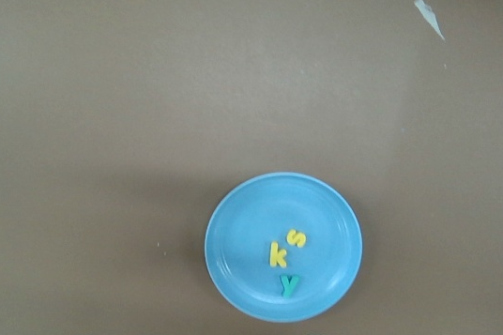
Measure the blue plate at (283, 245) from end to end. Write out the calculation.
Real size ≈ 19.6 cm
Opposite edges: (205, 247), (361, 247)
Size in the image = 361 − 205 = 156 px
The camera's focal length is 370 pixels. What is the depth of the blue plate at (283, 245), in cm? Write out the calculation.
Depth = focal length × real size / size in the image = 370 × 19.6 / 156 = 46.5 cm
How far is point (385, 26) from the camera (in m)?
0.420
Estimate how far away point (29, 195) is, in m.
0.490
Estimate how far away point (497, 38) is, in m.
0.415
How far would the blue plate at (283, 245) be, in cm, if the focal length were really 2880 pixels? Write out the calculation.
Depth = focal length × real size / size in the image = 2880 × 19.6 / 156 = 361.8 cm
